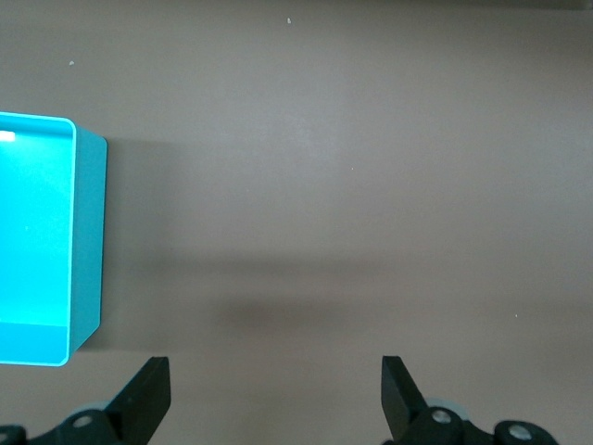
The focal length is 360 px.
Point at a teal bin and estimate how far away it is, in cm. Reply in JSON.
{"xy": [52, 159], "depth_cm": 53.6}
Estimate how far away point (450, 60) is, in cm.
55.0
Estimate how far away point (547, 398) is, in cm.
62.3
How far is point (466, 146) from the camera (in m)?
0.57
